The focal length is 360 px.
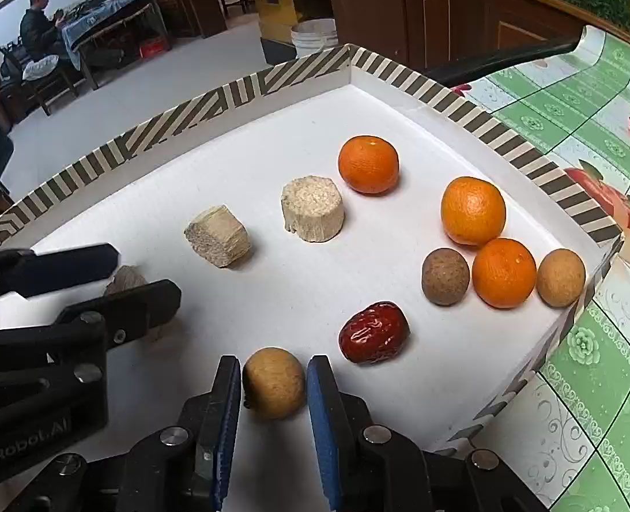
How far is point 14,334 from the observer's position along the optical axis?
70 mm

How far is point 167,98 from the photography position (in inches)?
83.36

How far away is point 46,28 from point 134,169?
3.874m

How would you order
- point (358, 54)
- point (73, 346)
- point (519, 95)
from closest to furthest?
point (73, 346)
point (358, 54)
point (519, 95)

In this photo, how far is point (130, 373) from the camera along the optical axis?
139mm

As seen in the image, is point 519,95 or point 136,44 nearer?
point 519,95

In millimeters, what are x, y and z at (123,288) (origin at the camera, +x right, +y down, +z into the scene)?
(-83, 14, 139)

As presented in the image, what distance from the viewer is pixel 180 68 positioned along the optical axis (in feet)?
8.174

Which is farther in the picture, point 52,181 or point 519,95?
point 519,95

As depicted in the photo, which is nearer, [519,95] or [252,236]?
[252,236]

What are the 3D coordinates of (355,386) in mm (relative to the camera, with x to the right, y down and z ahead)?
(17, 50, 133)

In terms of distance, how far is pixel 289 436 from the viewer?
0.122 m

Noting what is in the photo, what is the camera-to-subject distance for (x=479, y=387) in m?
0.128

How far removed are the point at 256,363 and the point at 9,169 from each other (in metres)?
3.287

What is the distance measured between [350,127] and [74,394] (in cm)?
21.9

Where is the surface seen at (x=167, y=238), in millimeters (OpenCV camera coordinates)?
(-80, -10, 182)

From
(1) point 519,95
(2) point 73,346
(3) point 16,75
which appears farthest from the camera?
(3) point 16,75

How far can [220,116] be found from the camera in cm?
21.9

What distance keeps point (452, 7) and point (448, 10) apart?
2.0 cm

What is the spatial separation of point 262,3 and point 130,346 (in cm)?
231.7

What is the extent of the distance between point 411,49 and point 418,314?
144.2 cm

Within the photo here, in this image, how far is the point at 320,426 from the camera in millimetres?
89

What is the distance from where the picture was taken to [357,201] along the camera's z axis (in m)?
0.190
